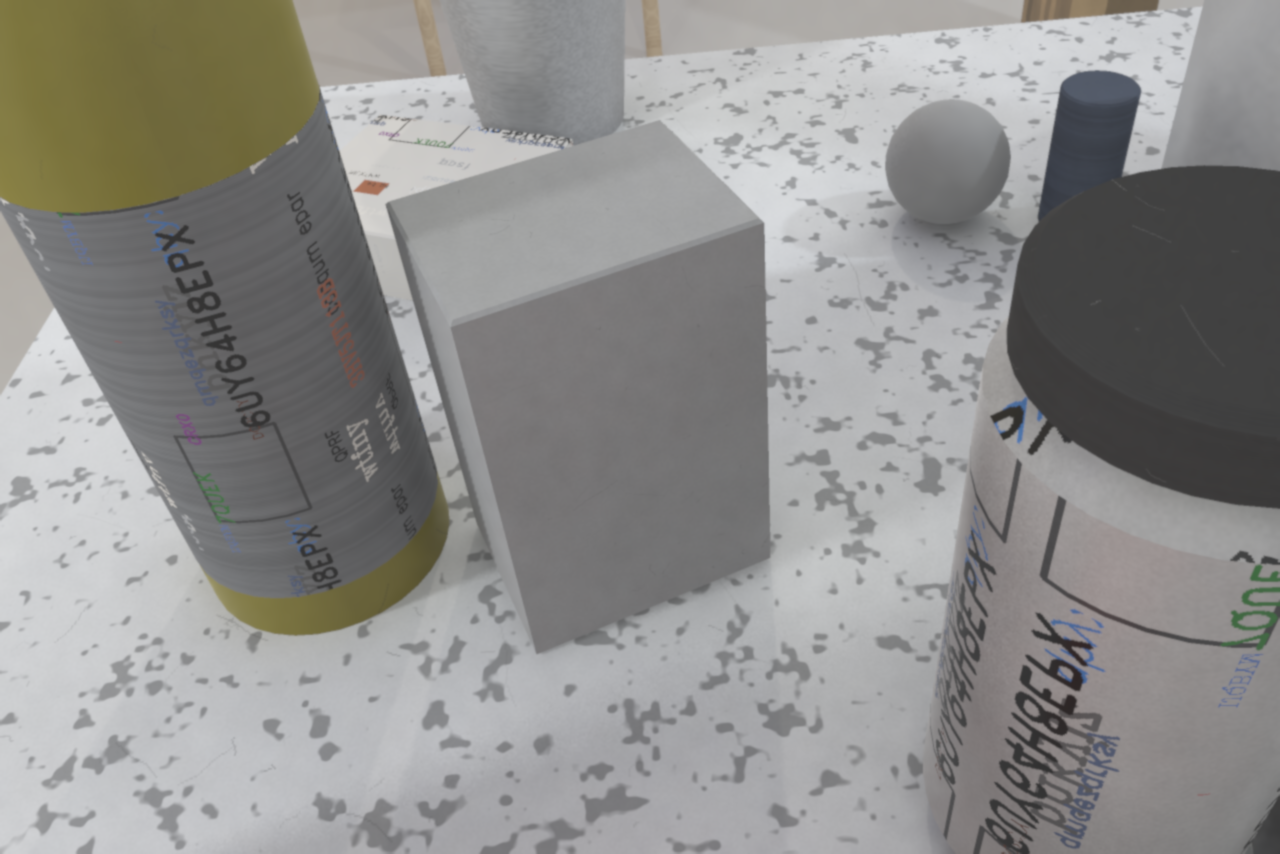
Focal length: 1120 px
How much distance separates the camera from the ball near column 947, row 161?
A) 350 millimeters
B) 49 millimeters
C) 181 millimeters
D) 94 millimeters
A
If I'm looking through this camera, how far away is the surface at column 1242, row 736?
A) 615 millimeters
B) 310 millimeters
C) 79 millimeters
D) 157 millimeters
D
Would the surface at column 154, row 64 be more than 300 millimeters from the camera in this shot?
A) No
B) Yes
A
